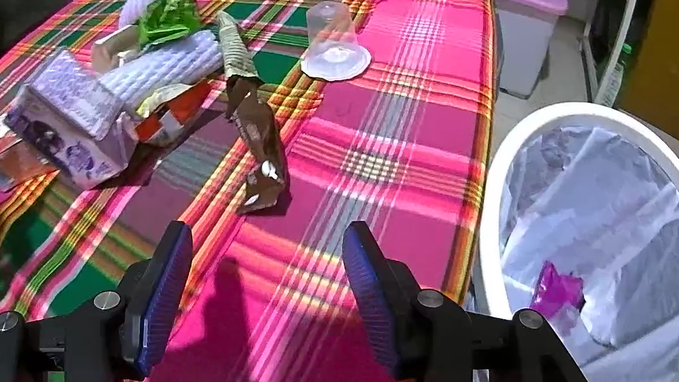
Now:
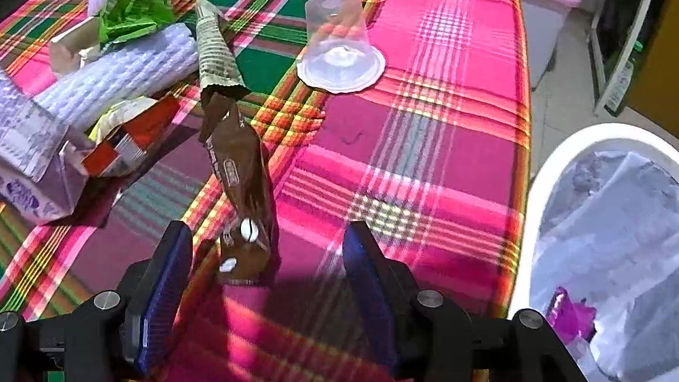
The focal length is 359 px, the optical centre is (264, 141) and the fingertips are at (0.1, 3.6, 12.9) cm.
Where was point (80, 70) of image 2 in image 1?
[121, 67]
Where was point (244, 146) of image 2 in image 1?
[262, 116]
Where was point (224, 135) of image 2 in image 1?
[247, 108]
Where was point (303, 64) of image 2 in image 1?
[306, 61]
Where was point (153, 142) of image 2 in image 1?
[189, 118]
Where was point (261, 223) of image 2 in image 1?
[277, 166]
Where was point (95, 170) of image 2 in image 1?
[144, 137]
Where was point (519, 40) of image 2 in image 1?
[486, 37]
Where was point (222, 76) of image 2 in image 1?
[242, 69]
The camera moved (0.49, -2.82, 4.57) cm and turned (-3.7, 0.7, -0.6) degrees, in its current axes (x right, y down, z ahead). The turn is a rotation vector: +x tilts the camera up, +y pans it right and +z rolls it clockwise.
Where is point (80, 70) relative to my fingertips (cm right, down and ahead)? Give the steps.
Same point in image 1: (121, 67)
Lens distortion: too large to triangulate
Depth by eye ≈ 18.5 cm
Right of the camera ≈ -10.7 cm
Down from the camera ≈ -4.1 cm
From the fingertips = (right, down, depth) − fingertips = (-10.7, -4.1, 18.5) − (0.1, 3.6, 12.9) = (-10.8, -7.7, 5.6) cm
Is that point where the fingertips would close? no
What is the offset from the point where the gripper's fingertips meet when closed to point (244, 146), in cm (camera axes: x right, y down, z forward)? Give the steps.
Same point in image 1: (262, 116)
Lens distortion: small
Corrected for the turn = (262, 116) rotated by (3.7, -0.7, 0.6) degrees = (258, 93)
Parallax in y = 93 − 146 = -53 px
Pixels from centre = 93 − 141 = -48 px
Depth = (focal length × move down − pixels from centre × move ahead) ÷ parallax = (359 × (-2.82) − (-48) × 4.57) ÷ (-53) = (-1012.38 − (-219.36)) ÷ (-53) = -793.02 ÷ (-53) = 15.0 cm
Right of the camera = (x − centre x) × depth ÷ focal length = (244 − 264) × 15.0 ÷ 359 = -0.8 cm
Down from the camera = (y − centre y) × depth ÷ focal length = (146 − 141) × 15.0 ÷ 359 = 0.2 cm
From the fingertips = (right, down, depth) − fingertips = (-0.8, 0.2, 15.0) − (0.1, 3.6, 12.9) = (-0.9, -3.4, 2.1) cm
Is that point where the fingertips would close? no
